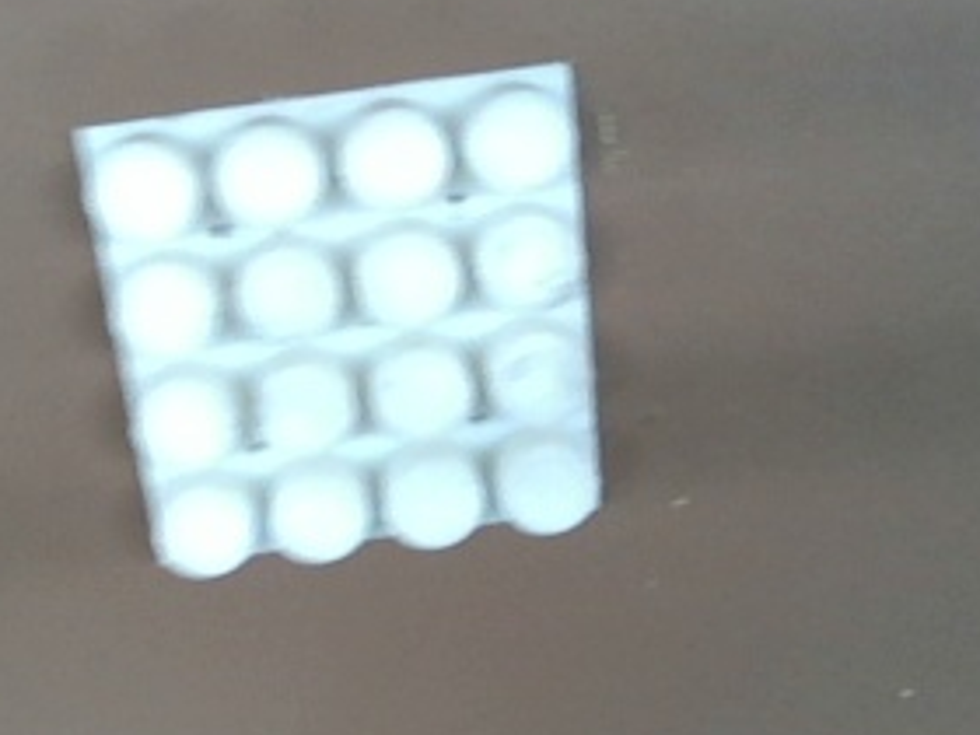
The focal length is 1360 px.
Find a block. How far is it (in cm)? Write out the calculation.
Pixel: (344, 278)
Edge pixels: (118, 357), (586, 294)
Size in the image = sqrt((586 - 118)^2 + (357 - 294)^2) = 472 px
Physical size ≈ 12.9 cm
Depth = focal length * physical size / size in the image = 1360 * 12.9 / 472 = 37.2 cm
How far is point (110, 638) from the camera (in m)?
0.411
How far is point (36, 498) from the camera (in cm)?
39.5
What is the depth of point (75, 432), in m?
0.389
